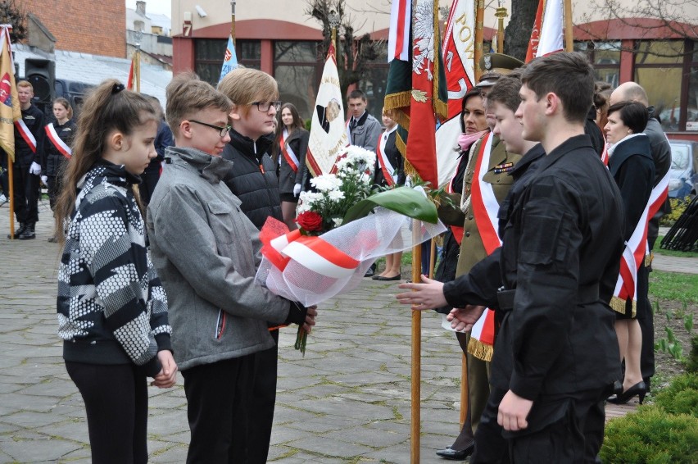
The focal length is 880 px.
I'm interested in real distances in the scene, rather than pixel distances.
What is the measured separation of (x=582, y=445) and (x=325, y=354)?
178 inches

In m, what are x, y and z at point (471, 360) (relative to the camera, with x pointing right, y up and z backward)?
(0.63, -0.66, -4.57)

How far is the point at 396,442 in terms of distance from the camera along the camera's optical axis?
5152mm

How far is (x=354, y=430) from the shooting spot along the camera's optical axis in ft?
17.5

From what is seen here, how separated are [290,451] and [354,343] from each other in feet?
9.21

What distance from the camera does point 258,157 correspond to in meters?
4.14

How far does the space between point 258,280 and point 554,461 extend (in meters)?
1.38

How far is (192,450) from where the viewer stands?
3.57m

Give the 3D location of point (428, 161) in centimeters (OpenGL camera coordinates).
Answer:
(43, 39, -480)

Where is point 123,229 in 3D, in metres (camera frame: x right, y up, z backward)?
(-0.80, 0.01, -3.11)

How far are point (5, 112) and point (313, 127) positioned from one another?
5.21 meters

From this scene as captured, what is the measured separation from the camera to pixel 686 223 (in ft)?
53.3

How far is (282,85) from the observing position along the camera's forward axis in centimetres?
3100

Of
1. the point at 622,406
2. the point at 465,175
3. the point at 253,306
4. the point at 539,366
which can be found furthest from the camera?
the point at 622,406

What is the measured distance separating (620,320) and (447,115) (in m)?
2.19

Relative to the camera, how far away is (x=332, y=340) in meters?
7.79

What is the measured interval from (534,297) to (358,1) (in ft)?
92.7

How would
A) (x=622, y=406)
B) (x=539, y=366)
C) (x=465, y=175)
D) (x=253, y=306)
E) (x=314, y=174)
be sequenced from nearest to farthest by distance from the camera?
(x=539, y=366), (x=253, y=306), (x=465, y=175), (x=622, y=406), (x=314, y=174)

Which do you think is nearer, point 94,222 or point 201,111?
point 94,222

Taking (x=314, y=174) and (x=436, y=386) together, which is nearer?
(x=436, y=386)

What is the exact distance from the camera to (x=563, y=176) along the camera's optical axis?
8.97 feet

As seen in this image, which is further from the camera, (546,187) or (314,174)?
(314,174)

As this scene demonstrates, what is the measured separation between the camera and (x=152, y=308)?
3279 mm
